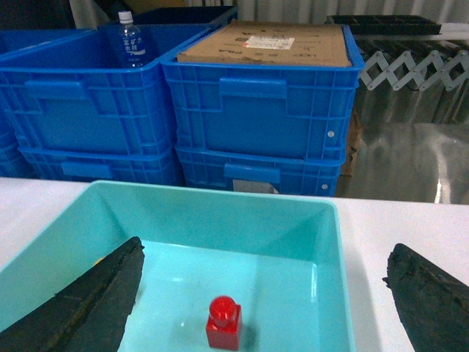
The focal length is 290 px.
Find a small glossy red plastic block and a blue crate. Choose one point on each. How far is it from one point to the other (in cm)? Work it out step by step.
Small glossy red plastic block: pixel (225, 322), depth ≈ 27.7 cm
Blue crate: pixel (282, 111), depth ≈ 47.6 cm
Gap in the image plane ≈ 26.1 cm
Depth gap = 47.6 - 27.7 = 19.9 cm
Total distance = √(gap in the image plane² + depth gap²) = √(26.1² + 19.9²) = 32.8 cm
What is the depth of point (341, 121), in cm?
47.0
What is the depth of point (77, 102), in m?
0.50
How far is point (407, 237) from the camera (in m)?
0.44
